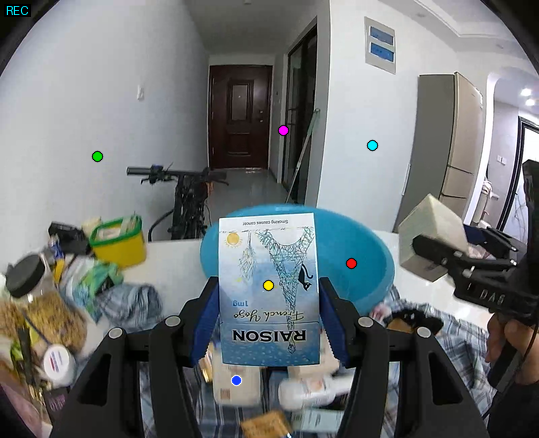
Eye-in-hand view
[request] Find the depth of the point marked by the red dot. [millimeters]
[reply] That's 422mm.
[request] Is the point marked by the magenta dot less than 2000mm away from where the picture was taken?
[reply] No
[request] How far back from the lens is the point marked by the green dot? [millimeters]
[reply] Looks like 612mm.
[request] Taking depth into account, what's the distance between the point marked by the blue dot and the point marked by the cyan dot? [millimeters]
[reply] 1803mm
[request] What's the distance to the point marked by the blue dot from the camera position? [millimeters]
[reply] Estimated at 184mm.
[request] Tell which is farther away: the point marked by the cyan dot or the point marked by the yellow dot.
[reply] Looks like the point marked by the cyan dot.
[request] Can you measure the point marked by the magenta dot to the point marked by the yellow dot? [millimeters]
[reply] That's roughly 3293mm.
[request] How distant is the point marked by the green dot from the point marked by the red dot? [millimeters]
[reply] It comes to 999mm.
